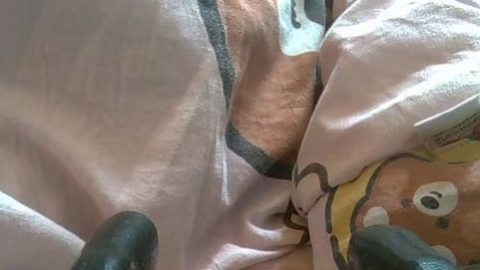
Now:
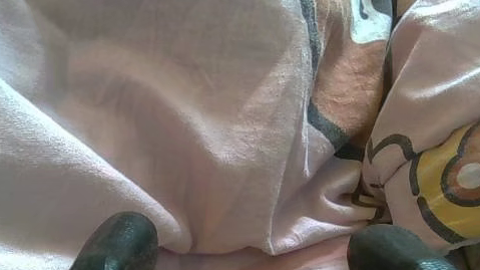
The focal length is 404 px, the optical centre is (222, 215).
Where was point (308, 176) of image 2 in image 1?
[228, 203]
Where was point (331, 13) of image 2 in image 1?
[247, 33]
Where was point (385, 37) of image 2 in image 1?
[315, 49]
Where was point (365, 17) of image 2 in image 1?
[297, 26]
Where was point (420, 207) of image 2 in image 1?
[332, 246]
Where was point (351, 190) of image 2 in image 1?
[282, 210]
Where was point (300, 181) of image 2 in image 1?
[218, 210]
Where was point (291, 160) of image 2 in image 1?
[203, 193]
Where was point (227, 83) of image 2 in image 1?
[127, 122]
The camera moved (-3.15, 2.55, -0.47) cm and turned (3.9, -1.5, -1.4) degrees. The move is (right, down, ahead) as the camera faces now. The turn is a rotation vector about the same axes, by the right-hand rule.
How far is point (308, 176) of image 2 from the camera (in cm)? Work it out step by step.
Match in image 1: (228, 203)
Lens distortion: small
Corrected for the turn = (228, 203) rotated by (-3.9, 1.5, 1.4) degrees = (239, 231)
Shift in x = 239 − 308 = -69 px
Pixels from centre = 239 − 222 = 17 px
Depth = (focal length × move right − pixels from centre × move ahead) ÷ shift = (404 × (-3.15) − 17 × (-0.47)) ÷ (-69) = (-1272.6 − (-7.99)) ÷ (-69) = -1264.61 ÷ (-69) = 18.3 cm
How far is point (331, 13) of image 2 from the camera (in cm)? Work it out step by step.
Match in image 1: (247, 33)
Lens distortion: small
Corrected for the turn = (247, 33) rotated by (-3.9, 1.5, 1.4) degrees = (261, 66)
Shift in x = 261 − 331 = -70 px
Pixels from centre = 261 − 222 = 39 px
Depth = (focal length × move right − pixels from centre × move ahead) ÷ shift = (404 × (-3.15) − 39 × (-0.47)) ÷ (-70) = (-1272.6 − (-18.33)) ÷ (-70) = -1254.27 ÷ (-70) = 17.9 cm
